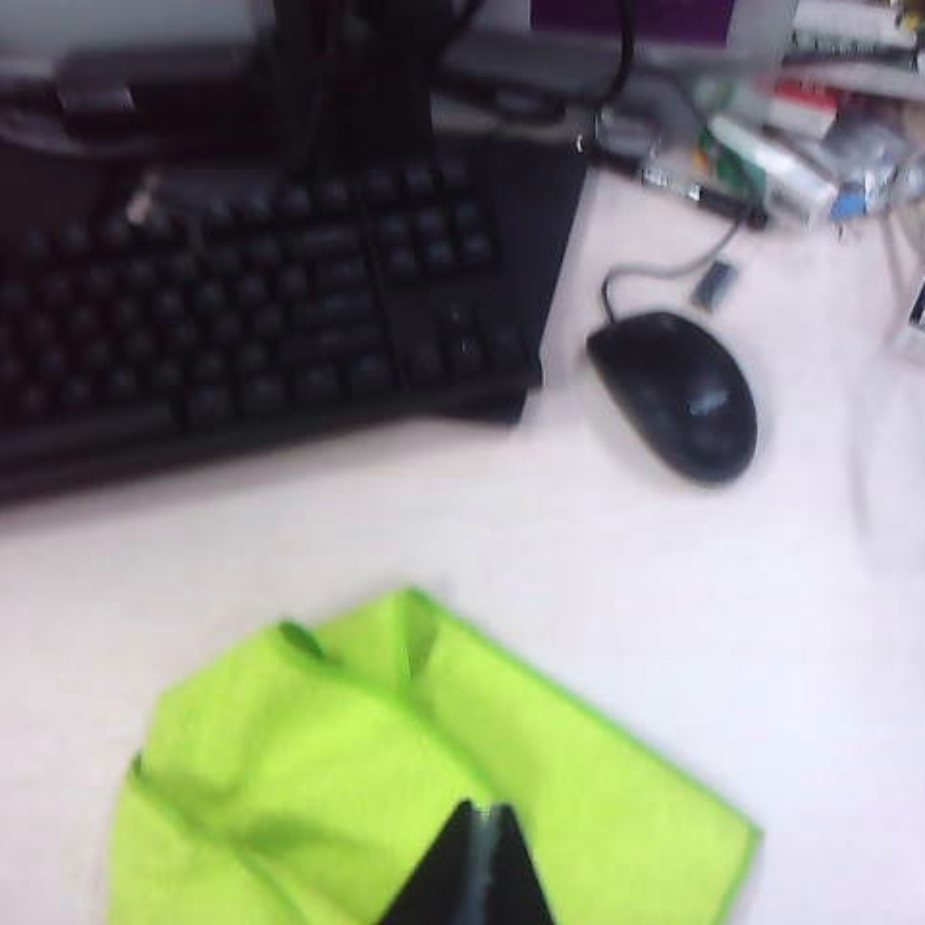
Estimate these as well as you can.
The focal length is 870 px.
What's the distance from the claw tips to the rag (m)? Answer: 0.254 metres
